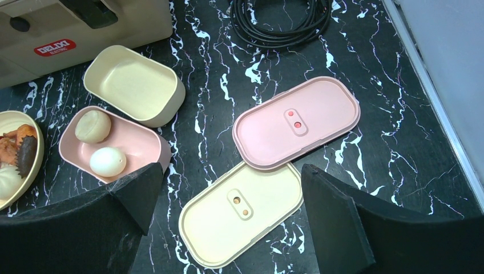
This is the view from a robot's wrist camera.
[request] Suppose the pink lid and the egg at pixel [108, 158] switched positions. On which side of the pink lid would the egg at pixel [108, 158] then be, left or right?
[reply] right
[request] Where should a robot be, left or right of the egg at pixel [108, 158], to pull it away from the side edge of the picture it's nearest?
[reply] right
